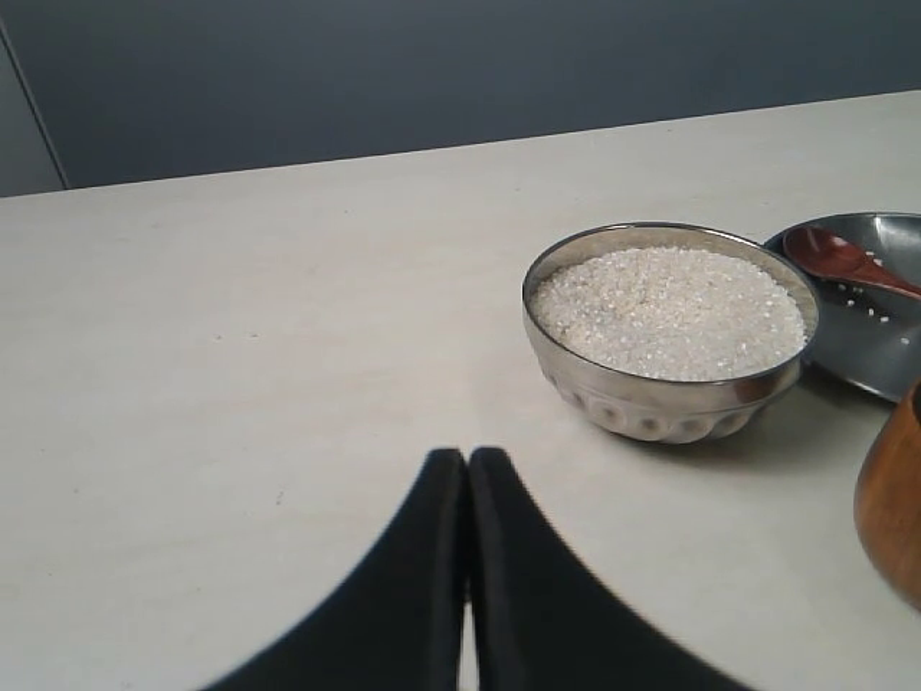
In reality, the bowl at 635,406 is 12.6 centimeters wide.
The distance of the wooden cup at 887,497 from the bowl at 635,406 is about 9.3 centimeters.
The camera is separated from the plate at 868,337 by 39.8 centimeters.
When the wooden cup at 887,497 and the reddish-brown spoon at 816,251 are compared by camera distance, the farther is the reddish-brown spoon.
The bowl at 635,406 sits 29.3 centimeters from the camera.
